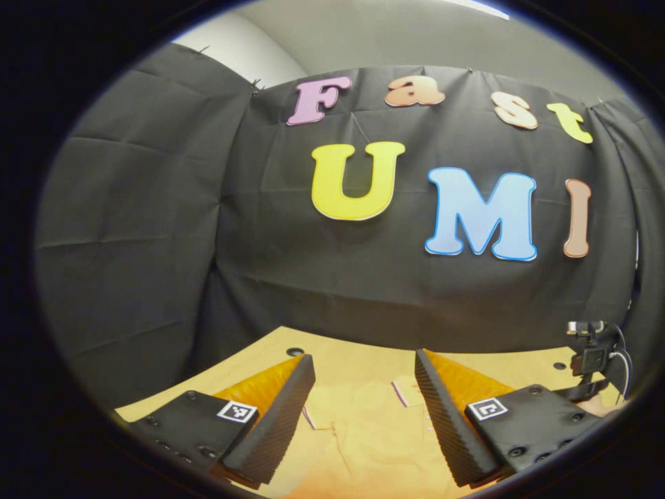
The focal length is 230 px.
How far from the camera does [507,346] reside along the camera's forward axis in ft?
1.742

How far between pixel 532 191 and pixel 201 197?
4.686 feet

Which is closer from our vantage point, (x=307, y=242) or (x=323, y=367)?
(x=323, y=367)

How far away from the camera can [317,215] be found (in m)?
0.818

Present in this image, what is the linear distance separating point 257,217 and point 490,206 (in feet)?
2.996

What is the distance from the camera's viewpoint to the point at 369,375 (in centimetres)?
52.1

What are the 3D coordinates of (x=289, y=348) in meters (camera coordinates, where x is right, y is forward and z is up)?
(-0.157, 0.675, -0.375)

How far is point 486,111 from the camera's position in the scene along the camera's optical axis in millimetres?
554

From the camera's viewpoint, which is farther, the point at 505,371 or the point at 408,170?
the point at 408,170

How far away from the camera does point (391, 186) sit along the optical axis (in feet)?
2.359

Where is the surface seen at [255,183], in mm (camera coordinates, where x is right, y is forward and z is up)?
(-367, 950, 346)

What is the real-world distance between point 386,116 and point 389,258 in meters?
0.648

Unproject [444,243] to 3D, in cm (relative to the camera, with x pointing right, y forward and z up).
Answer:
(35.4, 64.0, 2.3)

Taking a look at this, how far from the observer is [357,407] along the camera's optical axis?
1.259ft

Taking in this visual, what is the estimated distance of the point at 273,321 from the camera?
89.4 centimetres

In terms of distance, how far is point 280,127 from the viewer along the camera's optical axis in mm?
922

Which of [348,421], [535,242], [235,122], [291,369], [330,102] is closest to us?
[291,369]

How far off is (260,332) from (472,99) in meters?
1.496

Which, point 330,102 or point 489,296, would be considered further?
point 330,102

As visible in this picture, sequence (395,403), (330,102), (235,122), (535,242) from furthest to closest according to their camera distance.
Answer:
(235,122) → (330,102) → (535,242) → (395,403)

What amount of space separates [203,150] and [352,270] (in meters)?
1.037

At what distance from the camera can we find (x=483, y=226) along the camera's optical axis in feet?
1.924

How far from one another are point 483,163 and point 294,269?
83.3cm
